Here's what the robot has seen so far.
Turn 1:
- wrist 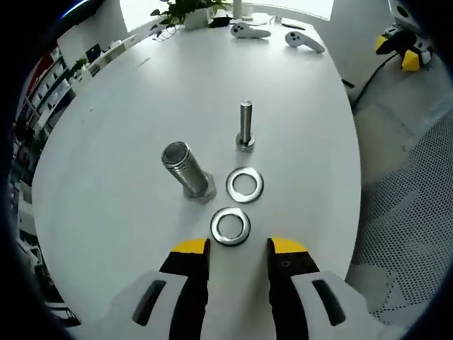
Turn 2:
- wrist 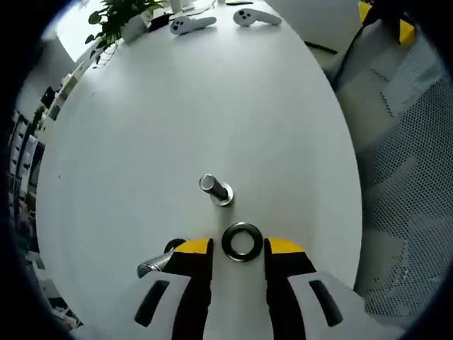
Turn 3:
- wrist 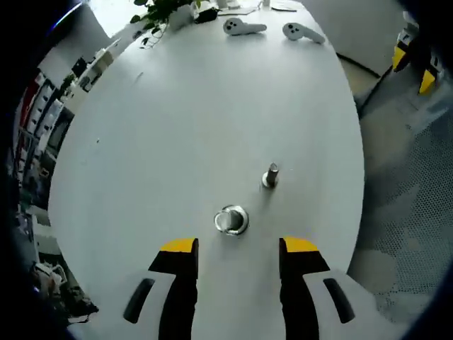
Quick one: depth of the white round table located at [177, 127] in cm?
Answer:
23.4
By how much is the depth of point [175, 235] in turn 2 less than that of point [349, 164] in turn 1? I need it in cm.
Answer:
2.4
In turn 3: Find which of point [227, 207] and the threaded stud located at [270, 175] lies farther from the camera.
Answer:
point [227, 207]
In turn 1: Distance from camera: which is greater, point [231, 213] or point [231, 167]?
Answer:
point [231, 167]
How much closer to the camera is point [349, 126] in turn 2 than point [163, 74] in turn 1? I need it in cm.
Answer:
9.1
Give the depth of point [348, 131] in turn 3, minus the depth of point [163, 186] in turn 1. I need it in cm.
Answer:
5.1
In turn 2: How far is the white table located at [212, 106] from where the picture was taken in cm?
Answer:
16.7
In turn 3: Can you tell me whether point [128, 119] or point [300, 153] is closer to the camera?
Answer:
point [300, 153]
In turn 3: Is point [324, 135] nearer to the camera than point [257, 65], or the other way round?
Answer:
point [324, 135]
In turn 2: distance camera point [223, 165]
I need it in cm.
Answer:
14.5
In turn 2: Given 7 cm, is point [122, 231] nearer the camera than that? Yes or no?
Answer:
no
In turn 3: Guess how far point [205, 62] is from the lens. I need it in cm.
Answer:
28.2
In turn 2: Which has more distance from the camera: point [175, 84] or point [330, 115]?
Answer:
point [175, 84]
